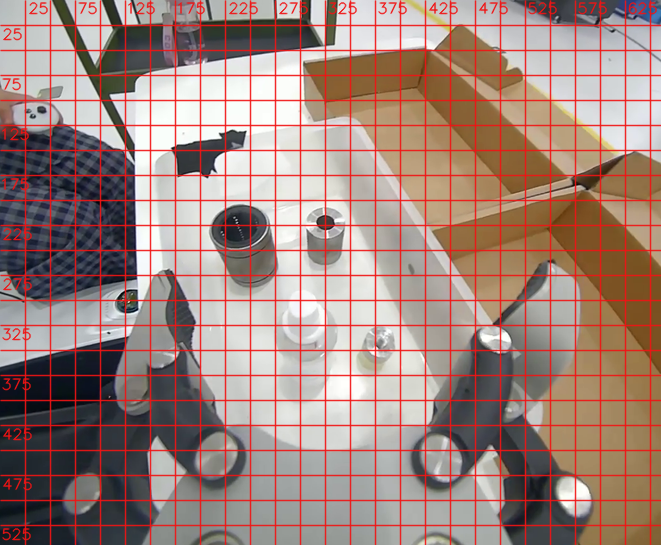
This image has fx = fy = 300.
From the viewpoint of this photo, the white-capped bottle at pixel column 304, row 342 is 18.9 centimetres away.
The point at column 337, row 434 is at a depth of 25.0 centimetres.
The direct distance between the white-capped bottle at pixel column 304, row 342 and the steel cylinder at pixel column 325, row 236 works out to 12.1 centimetres.
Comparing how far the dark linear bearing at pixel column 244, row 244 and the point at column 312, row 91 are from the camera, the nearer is the dark linear bearing at pixel column 244, row 244.
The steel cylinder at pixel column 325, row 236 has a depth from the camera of 28.1 centimetres.
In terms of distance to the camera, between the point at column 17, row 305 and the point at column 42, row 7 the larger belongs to the point at column 42, row 7.
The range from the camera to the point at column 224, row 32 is 95.2 centimetres.
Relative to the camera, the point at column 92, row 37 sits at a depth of 173.5 centimetres.
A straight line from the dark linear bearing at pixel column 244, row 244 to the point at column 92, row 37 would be 255.3 centimetres long.
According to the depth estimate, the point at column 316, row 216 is 29.1 centimetres from the camera.
